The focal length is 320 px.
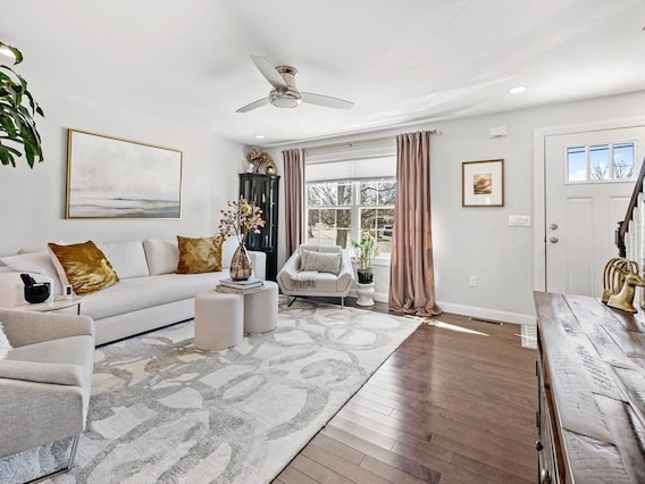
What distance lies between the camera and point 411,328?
3417 mm

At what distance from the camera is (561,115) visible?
3342 mm

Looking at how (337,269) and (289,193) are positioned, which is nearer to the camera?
(337,269)

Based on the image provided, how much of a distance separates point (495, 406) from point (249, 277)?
224cm

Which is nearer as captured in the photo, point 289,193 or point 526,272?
point 526,272

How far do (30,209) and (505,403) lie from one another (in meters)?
4.45

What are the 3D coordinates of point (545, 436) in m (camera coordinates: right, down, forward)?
(0.71, 0.62, 1.00)

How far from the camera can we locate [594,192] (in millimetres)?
3191

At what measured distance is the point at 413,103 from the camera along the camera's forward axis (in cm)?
346

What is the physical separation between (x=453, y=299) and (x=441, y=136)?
6.75 ft

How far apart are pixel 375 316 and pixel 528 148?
2579 mm

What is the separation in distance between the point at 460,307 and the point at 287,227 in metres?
2.80

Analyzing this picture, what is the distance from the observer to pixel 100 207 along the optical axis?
12.3ft

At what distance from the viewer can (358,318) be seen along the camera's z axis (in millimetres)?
3726

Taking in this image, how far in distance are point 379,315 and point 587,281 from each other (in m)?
2.20

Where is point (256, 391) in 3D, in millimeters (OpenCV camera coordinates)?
(-437, 991, 2143)

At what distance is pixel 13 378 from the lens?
1238mm

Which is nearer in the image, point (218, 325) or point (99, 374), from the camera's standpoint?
point (99, 374)

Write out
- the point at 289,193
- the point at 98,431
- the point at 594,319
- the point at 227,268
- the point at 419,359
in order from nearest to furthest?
the point at 594,319
the point at 98,431
the point at 419,359
the point at 227,268
the point at 289,193

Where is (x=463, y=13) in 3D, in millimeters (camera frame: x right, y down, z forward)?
(877, -1414, 1953)

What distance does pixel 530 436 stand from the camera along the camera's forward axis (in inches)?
65.9

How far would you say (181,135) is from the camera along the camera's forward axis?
14.7ft

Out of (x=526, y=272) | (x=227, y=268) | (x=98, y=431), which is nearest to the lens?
(x=98, y=431)
